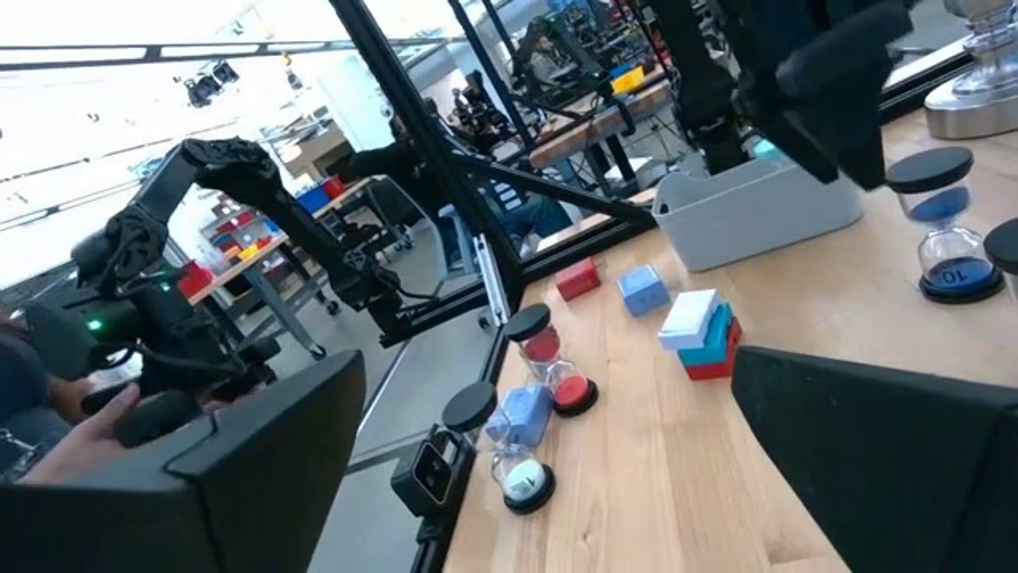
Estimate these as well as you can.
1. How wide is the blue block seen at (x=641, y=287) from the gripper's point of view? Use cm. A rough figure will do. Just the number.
4
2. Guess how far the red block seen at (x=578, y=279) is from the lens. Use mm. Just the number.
694
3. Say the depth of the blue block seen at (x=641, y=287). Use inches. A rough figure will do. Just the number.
22
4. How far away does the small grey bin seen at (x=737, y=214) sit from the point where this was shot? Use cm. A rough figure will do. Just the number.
52
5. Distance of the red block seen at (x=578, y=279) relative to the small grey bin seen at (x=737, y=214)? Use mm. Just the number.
228
